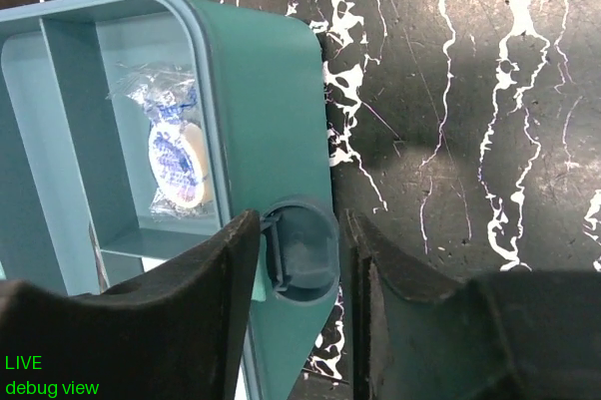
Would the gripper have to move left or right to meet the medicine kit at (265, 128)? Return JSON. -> {"answer": "left"}
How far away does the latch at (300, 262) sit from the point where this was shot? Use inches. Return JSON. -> {"answer_in": 7.1}
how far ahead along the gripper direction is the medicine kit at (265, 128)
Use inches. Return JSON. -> {"answer_in": 1.9}
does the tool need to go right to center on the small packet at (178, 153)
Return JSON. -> {"answer": false}
